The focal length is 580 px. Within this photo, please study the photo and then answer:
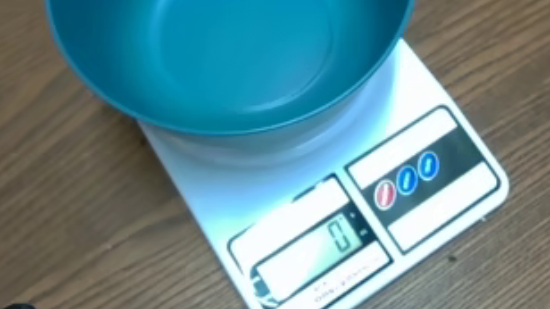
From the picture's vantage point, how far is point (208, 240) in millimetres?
325

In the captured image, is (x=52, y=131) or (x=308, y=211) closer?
(x=308, y=211)

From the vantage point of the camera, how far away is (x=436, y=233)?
0.30 m

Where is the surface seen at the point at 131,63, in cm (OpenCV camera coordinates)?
(-7.4, -4.8, 31.1)

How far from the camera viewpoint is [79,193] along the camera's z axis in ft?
1.12

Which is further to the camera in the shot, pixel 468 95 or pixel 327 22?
pixel 468 95

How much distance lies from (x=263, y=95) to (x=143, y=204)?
0.09 metres

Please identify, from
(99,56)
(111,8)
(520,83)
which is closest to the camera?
(99,56)

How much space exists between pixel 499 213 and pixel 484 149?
0.04 metres

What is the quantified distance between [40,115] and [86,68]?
116 mm

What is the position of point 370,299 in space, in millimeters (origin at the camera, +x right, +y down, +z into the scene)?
(51, 76, 306)

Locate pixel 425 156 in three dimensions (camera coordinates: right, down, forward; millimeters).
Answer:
(82, 1, 310)

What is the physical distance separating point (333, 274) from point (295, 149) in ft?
0.22

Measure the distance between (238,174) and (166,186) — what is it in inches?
1.96

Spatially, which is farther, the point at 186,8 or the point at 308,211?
the point at 186,8

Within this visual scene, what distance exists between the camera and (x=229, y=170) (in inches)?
12.29

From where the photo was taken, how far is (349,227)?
302 millimetres

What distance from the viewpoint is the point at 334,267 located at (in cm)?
29.8

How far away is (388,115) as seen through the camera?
12.45 inches

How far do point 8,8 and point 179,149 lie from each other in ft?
0.55

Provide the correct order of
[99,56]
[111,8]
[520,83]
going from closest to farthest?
[99,56] < [111,8] < [520,83]

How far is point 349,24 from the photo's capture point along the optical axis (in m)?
0.31

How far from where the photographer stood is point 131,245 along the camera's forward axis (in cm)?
32.8
